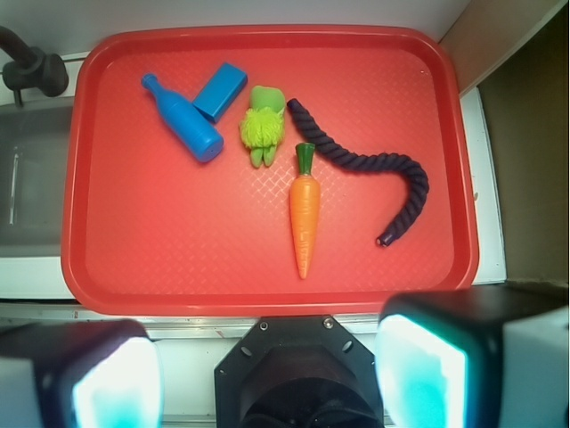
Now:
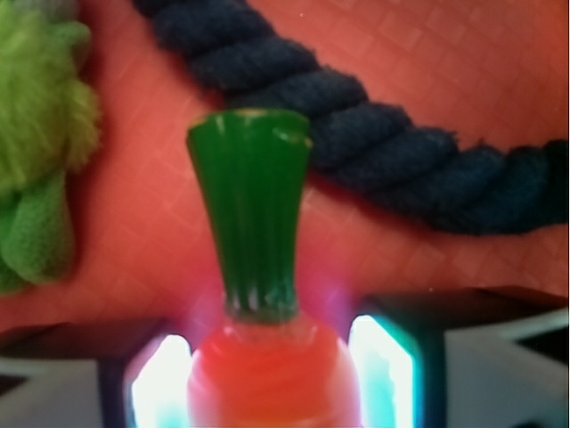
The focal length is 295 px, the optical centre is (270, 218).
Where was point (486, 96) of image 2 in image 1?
[361, 144]
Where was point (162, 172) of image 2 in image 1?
[292, 148]
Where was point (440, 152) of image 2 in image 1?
[344, 151]
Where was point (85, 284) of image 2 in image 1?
[272, 167]
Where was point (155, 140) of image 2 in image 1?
[292, 142]
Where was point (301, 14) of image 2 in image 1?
[324, 123]
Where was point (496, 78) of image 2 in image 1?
[364, 141]
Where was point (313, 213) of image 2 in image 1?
[321, 161]
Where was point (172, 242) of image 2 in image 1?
[292, 162]
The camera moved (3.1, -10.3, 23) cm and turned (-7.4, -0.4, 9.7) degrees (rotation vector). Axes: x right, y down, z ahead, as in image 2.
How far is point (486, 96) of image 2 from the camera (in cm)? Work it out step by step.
Match in image 1: (361, 144)
Lens distortion: too large to triangulate
Depth by eye ≈ 6.1 cm
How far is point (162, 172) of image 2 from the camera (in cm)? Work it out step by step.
Match in image 1: (292, 148)
Lens distortion: small
Without the rotation = (292, 148) rotated by (7.4, 0.4, -9.7) degrees = (279, 103)
Shift in x = 279 − 162 = 117 px
Pixels from centre = 279 − 270 = 9 px
Depth = (focal length × move right − pixels from centre × move ahead) / shift = (295 × 3.1 − 9 × 23) / 117 = (914.5 − 207) / 117 = 707.5 / 117 = 6.0 cm
